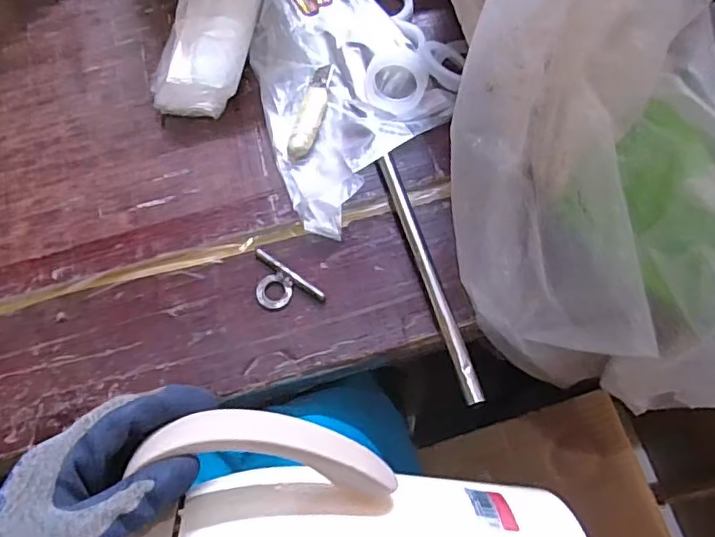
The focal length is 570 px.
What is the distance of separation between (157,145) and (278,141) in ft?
0.397

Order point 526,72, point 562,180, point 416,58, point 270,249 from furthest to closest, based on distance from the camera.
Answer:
point 416,58, point 270,249, point 562,180, point 526,72

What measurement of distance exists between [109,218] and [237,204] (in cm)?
11.8

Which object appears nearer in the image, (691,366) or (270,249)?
(691,366)

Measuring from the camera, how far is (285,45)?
1.880 feet

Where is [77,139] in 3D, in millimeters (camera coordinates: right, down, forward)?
(-277, -128, 553)

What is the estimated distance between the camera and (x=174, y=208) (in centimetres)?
51.9

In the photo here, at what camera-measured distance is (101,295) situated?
0.492 metres

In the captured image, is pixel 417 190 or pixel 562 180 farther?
pixel 417 190

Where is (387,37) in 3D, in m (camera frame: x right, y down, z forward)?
(0.030, -0.230, 0.567)

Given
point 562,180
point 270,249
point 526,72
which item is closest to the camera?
point 526,72

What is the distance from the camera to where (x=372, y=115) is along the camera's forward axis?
53.5 cm

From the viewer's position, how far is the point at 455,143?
1.327ft

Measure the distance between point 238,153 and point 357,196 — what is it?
0.122 m

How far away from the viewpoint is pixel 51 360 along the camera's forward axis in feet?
1.541

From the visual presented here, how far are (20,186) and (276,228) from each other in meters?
0.255

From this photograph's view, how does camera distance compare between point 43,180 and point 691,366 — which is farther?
point 43,180

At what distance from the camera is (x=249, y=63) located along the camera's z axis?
1.868 ft

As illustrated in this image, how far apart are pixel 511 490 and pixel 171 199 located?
1.209 feet

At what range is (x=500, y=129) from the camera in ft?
1.279

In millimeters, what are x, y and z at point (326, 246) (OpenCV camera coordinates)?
(-27, -19, 501)

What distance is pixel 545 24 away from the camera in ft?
1.147

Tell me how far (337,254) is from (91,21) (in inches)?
15.56
